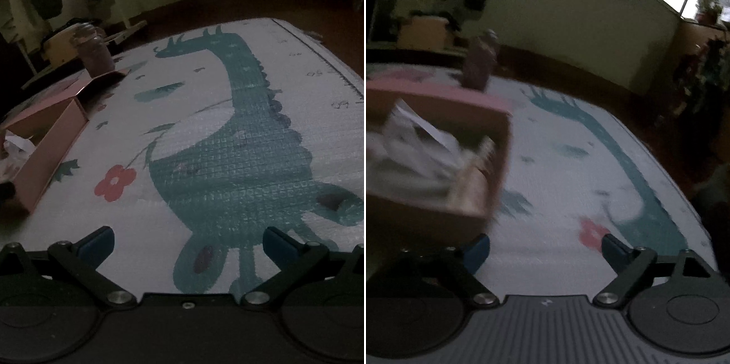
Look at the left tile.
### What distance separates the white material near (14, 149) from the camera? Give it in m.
0.389 metres

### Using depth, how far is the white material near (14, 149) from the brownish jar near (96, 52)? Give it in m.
0.394 metres

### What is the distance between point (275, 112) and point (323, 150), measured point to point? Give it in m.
0.090 metres

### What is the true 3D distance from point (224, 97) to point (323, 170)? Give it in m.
0.197 metres

